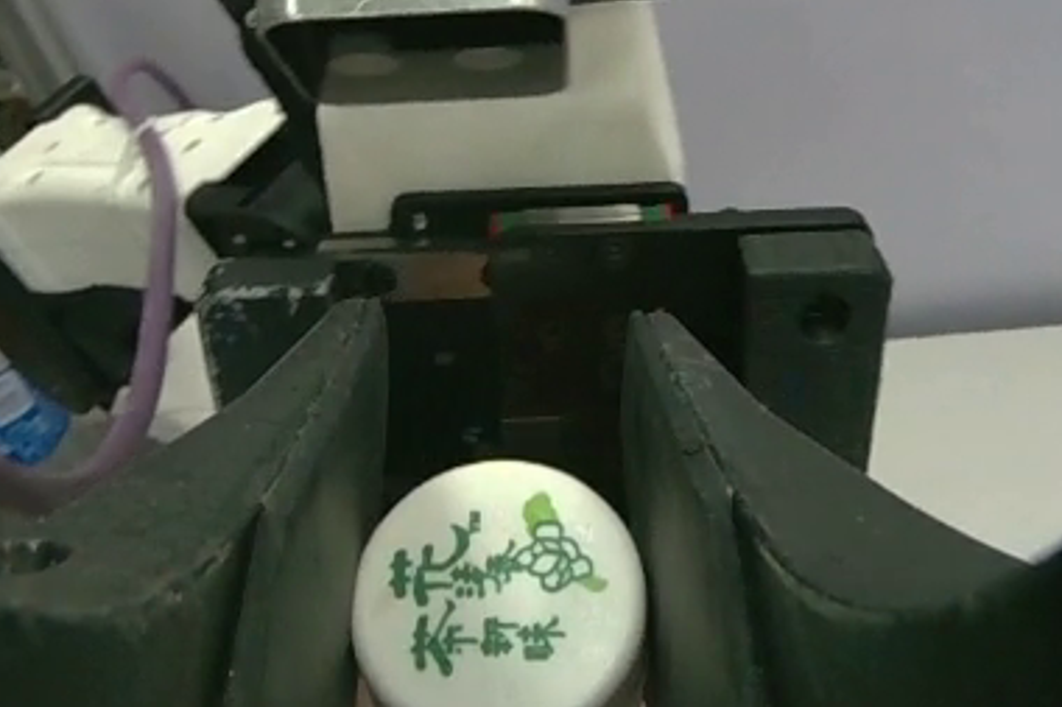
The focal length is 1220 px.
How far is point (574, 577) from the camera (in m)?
0.112
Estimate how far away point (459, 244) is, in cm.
20.1
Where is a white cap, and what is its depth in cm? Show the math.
Pixel: (498, 577)
Opposite edges: (353, 635), (641, 635)
Size in pixels = 641 − 353 = 288 px
True size ≈ 2.6 cm
Depth = focal length × true size / size in pixels = 1220 × 2.6 / 288 = 11.0 cm
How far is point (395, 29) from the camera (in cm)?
16.4
